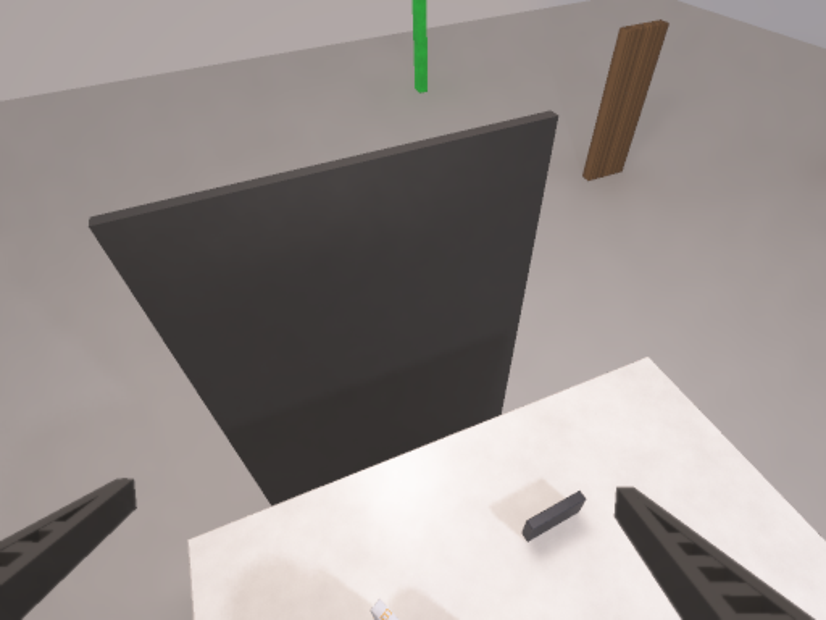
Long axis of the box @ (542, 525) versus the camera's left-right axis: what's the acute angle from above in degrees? ~26°.
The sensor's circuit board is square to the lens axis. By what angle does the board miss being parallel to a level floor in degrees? ~43°.
